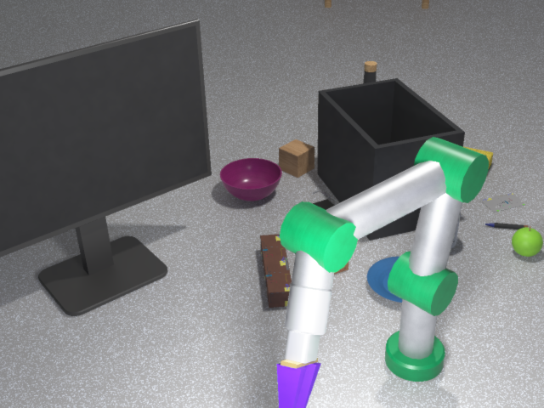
the cube at (297, 158) distance to camera - 173 centimeters.
nearest to cam (the card at (502, 202)|the box at (275, 270)) - The box.
farther object (pixel (269, 263) | the bowl at (251, 178)) - The bowl at (251, 178).
pixel (68, 308) distance from lens - 136 centimeters.
distance camera to pixel (480, 50) - 245 centimeters.
camera-to-pixel (62, 275) distance - 144 centimeters.
